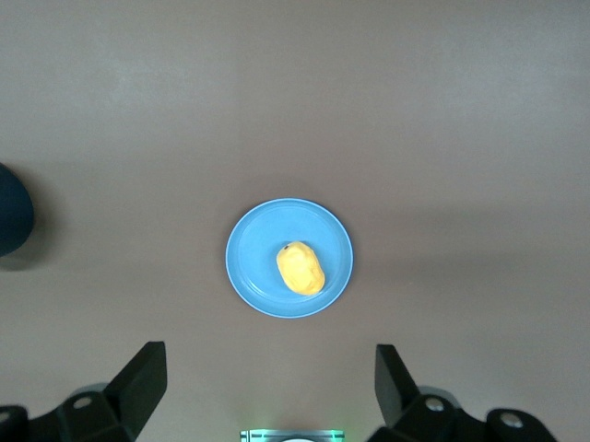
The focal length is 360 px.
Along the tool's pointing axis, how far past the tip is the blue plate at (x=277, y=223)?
40 centimetres.
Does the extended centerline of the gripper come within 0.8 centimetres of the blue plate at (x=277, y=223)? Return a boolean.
False
